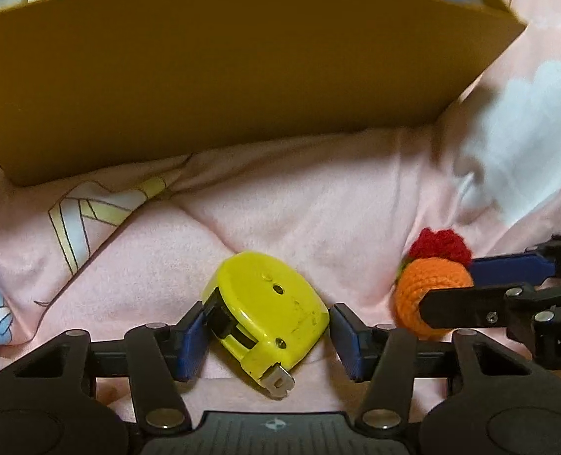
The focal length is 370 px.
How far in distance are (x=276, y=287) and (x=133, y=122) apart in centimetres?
10.2

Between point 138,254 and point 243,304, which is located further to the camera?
point 138,254

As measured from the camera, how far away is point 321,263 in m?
0.19

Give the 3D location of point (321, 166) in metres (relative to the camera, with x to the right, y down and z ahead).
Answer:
(0.023, -0.035, 0.209)

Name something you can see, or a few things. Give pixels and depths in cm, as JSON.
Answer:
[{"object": "yellow plastic tape measure", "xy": [267, 317], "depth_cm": 13.5}, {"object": "pink printed bedcover", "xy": [322, 200], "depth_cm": 19.9}]

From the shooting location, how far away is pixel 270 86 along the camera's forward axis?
0.17m

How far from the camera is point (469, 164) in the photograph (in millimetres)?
221

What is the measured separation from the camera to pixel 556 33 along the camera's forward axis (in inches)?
7.80

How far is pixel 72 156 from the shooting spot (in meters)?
0.16

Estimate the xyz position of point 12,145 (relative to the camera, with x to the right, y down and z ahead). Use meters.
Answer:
(-0.127, -0.039, 0.137)

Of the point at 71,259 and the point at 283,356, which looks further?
the point at 71,259

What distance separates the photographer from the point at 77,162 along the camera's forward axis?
169mm

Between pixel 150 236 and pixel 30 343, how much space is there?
8.3 cm

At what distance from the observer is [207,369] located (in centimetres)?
14.4

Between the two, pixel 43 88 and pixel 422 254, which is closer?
pixel 43 88

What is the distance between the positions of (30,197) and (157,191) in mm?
69

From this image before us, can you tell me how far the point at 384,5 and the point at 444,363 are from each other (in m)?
0.14

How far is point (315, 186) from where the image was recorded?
202 mm
